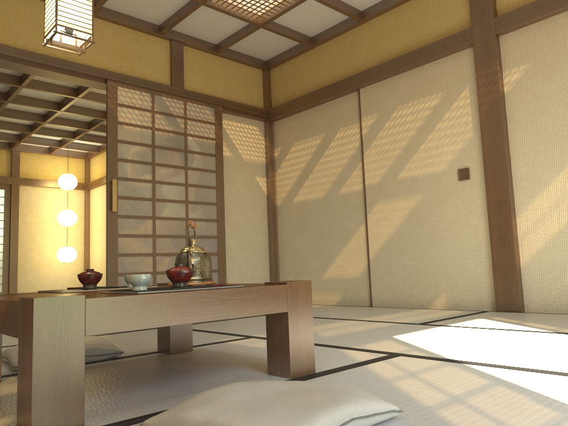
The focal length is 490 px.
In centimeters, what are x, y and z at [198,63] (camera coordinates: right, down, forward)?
(-96, -168, 554)

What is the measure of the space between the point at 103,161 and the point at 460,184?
7776mm

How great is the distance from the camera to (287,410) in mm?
1108

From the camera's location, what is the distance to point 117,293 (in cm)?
159

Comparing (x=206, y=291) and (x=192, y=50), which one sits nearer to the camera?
(x=206, y=291)

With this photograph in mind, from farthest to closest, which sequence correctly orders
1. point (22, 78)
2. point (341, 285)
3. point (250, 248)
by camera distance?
point (22, 78) → point (250, 248) → point (341, 285)

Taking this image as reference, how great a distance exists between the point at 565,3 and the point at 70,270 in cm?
951

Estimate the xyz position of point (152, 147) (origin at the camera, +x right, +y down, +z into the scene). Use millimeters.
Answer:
(-1312, -652, 4920)

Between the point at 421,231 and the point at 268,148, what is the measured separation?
2.31 meters

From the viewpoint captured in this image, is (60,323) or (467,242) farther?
(467,242)

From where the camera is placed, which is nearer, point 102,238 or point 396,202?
point 396,202

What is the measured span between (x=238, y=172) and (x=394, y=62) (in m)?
2.13

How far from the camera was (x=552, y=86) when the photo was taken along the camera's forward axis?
146 inches

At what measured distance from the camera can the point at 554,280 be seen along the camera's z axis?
11.9 ft

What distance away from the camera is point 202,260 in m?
2.21

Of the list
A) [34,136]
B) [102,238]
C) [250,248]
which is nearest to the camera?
[250,248]

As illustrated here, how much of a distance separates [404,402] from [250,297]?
600 millimetres

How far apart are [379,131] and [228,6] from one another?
6.28 ft

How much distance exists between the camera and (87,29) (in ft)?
9.78

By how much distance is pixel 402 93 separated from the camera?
4712 millimetres

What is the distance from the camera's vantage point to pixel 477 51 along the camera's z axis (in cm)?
408

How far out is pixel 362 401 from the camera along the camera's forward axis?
3.91 ft

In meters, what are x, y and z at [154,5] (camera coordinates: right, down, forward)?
(-1.26, -2.02, 4.78)
